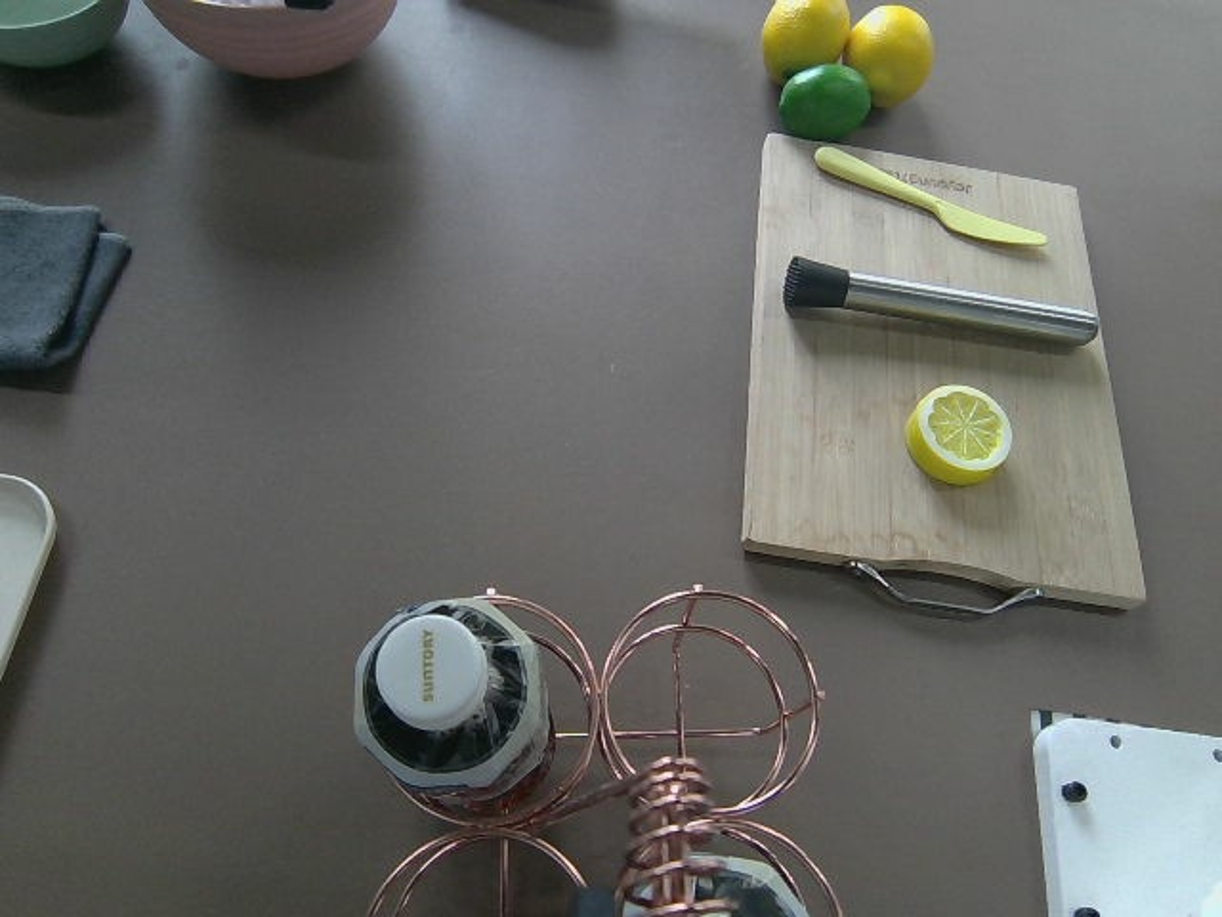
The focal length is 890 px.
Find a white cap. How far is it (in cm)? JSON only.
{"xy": [430, 669], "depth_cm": 29.2}
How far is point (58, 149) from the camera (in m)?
0.591
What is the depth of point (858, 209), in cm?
63.7
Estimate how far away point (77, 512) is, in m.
0.482
